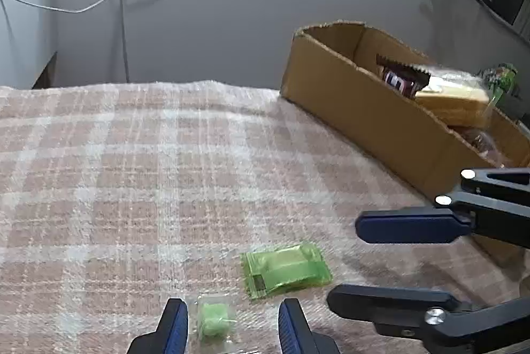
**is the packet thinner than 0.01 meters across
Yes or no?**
No.

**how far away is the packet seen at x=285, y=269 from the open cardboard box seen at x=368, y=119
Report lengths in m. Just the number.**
0.146

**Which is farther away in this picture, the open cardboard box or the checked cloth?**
open cardboard box

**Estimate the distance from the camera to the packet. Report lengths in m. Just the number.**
0.165

